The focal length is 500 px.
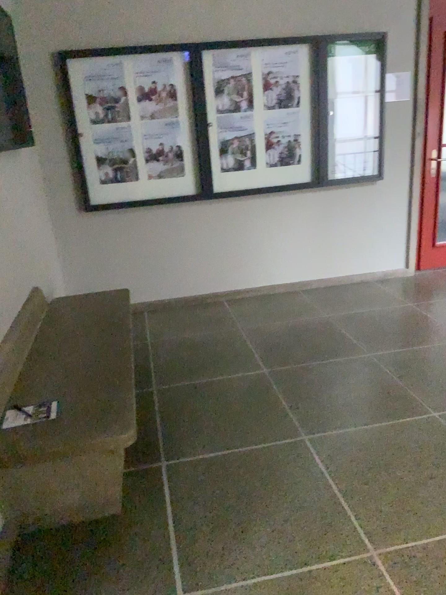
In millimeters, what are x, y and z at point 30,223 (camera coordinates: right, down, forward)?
(-1163, -411, 3004)

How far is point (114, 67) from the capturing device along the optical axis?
3576 millimetres

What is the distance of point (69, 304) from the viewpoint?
3.08 m

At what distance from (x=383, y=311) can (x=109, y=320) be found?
2106mm

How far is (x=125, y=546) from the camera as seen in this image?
182 cm

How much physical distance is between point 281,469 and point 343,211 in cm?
271

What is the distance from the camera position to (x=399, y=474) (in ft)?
6.82

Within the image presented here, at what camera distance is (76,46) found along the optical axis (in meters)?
3.51

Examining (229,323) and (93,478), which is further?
(229,323)

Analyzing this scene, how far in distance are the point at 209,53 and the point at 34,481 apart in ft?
10.3

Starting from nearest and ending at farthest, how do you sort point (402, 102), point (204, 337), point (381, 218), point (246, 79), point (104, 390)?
point (104, 390) → point (204, 337) → point (246, 79) → point (402, 102) → point (381, 218)

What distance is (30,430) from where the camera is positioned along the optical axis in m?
1.75

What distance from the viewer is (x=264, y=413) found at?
2.58 m

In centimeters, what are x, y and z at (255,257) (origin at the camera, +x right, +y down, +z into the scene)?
(29, -28, 426)

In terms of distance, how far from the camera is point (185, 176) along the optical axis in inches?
154

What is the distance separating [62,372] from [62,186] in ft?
6.64

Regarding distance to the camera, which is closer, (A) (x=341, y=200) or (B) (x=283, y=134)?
(B) (x=283, y=134)

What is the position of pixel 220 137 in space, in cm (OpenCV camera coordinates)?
(-1, -120, 388)

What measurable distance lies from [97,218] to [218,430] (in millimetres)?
2133

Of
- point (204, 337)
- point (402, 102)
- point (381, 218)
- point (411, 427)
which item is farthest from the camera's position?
point (381, 218)

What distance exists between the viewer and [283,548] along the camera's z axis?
5.78 feet

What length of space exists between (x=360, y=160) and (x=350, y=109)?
0.42 meters
